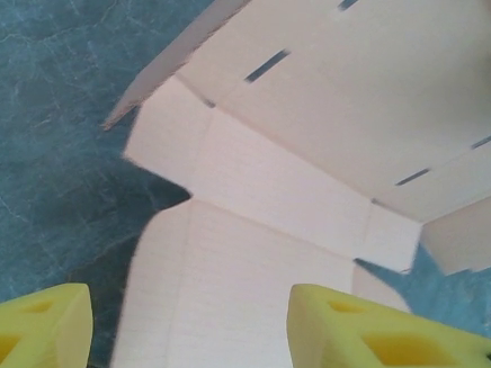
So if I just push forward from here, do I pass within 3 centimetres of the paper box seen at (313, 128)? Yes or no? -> No
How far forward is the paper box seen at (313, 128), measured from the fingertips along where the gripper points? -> 129 millimetres
